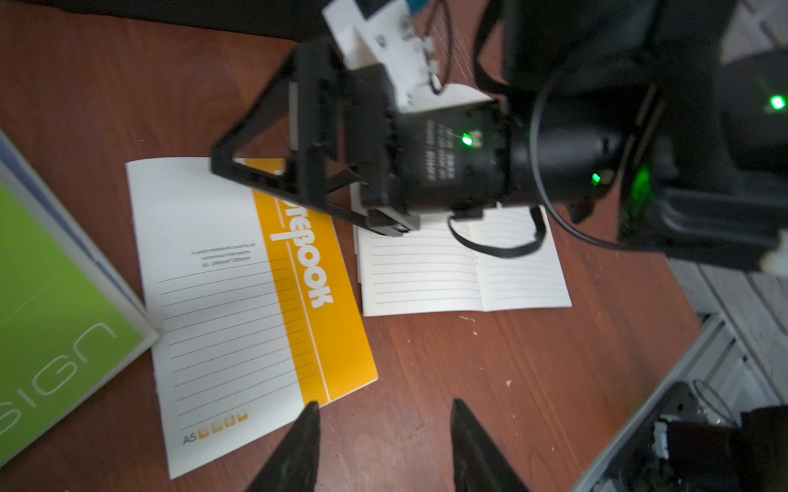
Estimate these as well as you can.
If I widen the canvas only on the side where the notebook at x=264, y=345 lies relative to the gripper, do I extend the left or right edge? Answer: left
Suppose the robot is aiming for the notebook but is positioned above the lined page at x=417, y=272 by mistake. To fix this, should it move right or left? Answer: left
To slip past the green cover at x=67, y=335 without contact, should the gripper travel along the left or right part of the frame? Answer: right
